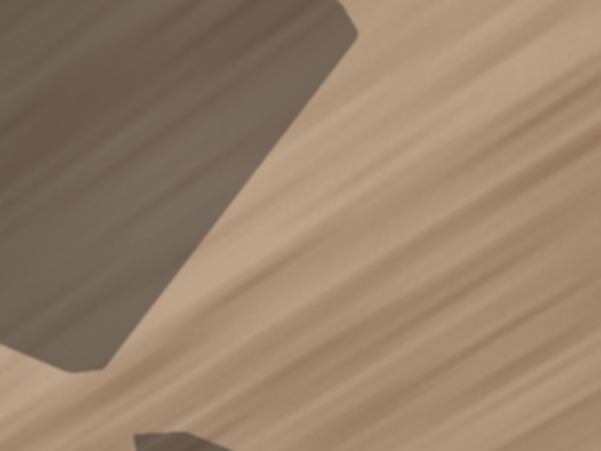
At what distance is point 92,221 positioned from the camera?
0.116m

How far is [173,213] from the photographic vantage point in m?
0.116

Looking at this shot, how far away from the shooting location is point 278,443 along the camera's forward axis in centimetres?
12.9

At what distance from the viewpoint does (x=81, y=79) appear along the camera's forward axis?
10.9 cm

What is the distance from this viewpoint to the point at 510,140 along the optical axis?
0.110m
